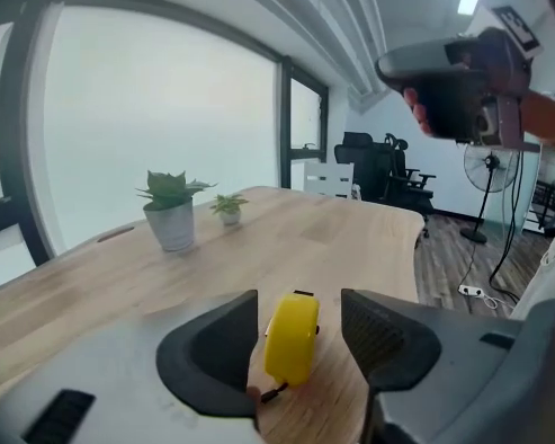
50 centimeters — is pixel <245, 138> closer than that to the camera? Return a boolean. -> false
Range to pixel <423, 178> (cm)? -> 167.7 centimeters
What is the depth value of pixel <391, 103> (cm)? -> 194.1 centimeters
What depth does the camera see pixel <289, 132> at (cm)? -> 138.4 centimeters
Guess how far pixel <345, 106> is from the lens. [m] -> 1.694 meters
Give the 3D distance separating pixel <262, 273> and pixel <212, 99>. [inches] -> 42.8 inches
